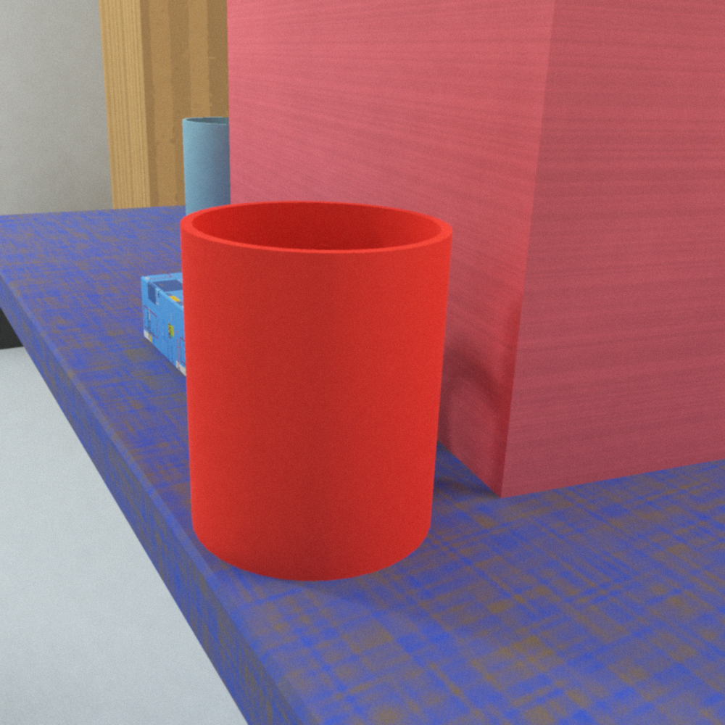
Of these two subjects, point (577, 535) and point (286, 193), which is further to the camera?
point (286, 193)

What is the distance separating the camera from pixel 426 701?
0.589 feet

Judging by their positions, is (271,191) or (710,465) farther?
(271,191)

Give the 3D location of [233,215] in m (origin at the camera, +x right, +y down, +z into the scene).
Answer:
(-0.038, -0.044, 0.243)

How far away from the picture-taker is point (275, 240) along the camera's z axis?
255 millimetres

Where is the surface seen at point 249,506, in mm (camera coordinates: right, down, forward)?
(-30, 38, 215)

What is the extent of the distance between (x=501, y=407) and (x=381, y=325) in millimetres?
76

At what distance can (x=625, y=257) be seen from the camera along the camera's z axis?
251mm

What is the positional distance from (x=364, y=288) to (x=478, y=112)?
93mm

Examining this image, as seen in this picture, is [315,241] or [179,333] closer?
[315,241]

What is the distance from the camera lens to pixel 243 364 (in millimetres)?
202

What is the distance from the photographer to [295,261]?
18.9cm

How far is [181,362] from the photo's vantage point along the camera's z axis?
35.5 centimetres

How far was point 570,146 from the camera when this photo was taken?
23.0 centimetres

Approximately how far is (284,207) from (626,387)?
0.411 feet

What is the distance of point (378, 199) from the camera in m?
0.335

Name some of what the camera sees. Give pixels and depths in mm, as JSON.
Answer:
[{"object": "mug", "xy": [313, 382], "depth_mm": 200}]

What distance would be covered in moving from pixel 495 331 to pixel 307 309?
0.085 metres
